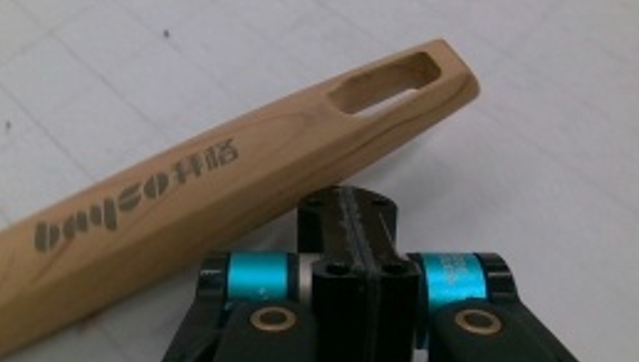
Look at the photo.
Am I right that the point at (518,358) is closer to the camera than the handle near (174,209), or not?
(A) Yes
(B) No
(A)
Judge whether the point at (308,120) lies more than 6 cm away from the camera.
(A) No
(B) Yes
(B)
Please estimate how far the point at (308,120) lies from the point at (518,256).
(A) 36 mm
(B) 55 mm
(B)
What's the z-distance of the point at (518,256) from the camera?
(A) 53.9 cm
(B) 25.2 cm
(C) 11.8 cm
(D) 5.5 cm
(C)
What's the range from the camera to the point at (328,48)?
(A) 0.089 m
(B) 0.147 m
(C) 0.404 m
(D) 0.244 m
(B)
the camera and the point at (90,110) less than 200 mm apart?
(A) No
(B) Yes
(B)
